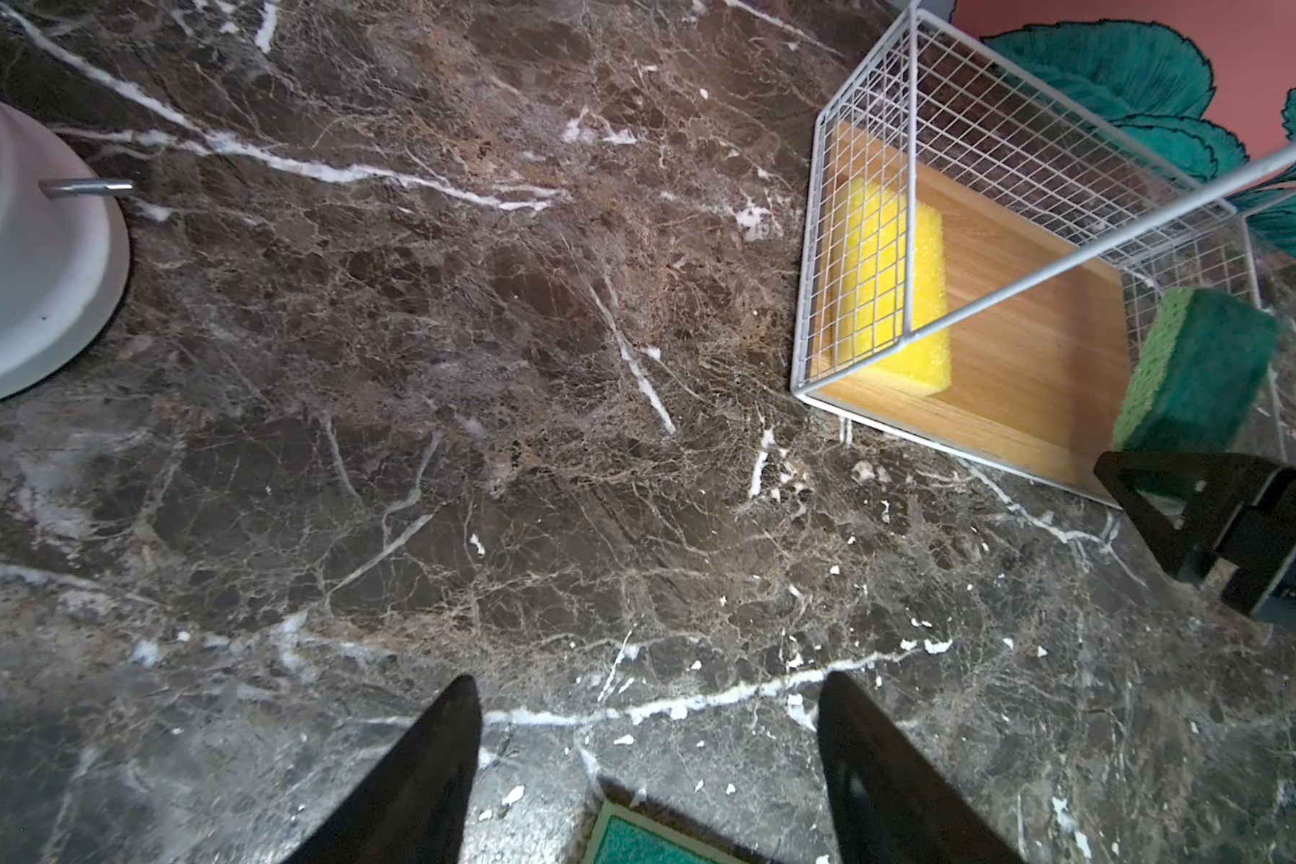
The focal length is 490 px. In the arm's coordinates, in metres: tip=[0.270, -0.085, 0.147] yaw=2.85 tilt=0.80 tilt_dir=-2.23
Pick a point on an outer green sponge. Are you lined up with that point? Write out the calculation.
Outer green sponge: at (1213, 339)
Where the gripper would land if lowered vertically: (541, 622)
Error right in the picture ≈ 0.361 m
Error up in the picture ≈ 0.141 m
Picture right, in the arm's axes = (cos(yaw), sin(yaw)) = (cos(2.85), sin(2.85)) = (-0.958, 0.287)
Picture up, in the arm's axes = (-sin(yaw), cos(yaw)) = (-0.287, -0.958)
Move = error right · picture right + error up · picture up = 0.361 · (-0.958, 0.287) + 0.141 · (-0.287, -0.958) = (-0.386, -0.031) m
Target = tip + move = (0.270, -0.085) + (-0.386, -0.031) = (-0.116, -0.116) m
Length of the move = √((-0.386)² + (-0.031)²) = 0.387 m
Lined up (within 0.02 m)? 0.387 ≥ 0.02, so no
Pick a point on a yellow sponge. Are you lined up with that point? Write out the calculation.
Yellow sponge: at (870, 209)
Where the gripper would land if lowered vertically: (541, 622)
Error right in the picture ≈ 0.177 m
Error up in the picture ≈ 0.217 m
Picture right, in the arm's axes = (cos(yaw), sin(yaw)) = (cos(2.85), sin(2.85)) = (-0.958, 0.287)
Picture up, in the arm's axes = (-sin(yaw), cos(yaw)) = (-0.287, -0.958)
Move = error right · picture right + error up · picture up = 0.177 · (-0.958, 0.287) + 0.217 · (-0.287, -0.958) = (-0.232, -0.157) m
Target = tip + move = (0.270, -0.085) + (-0.232, -0.157) = (0.038, -0.242) m
Length of the move = √((-0.232)² + (-0.157)²) = 0.280 m
Lined up (within 0.02 m)? 0.280 ≥ 0.02, so no
